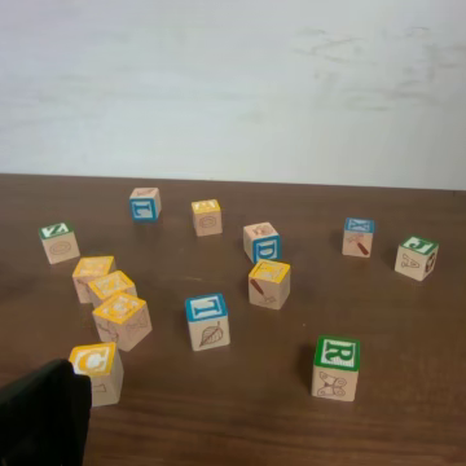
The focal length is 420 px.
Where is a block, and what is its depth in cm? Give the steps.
Location: (93, 357)
Endpoints: (90, 346), (108, 404)
Size in the image = √((108 − 90)² + (404 − 346)²) = 61 px
Actual size ≈ 4.2 cm
Distance = focal length × actual size ÷ size in the image = 420 × 4.2 ÷ 61 = 28.9 cm
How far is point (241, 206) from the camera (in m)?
0.568
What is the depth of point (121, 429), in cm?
27.3
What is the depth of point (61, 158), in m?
0.647
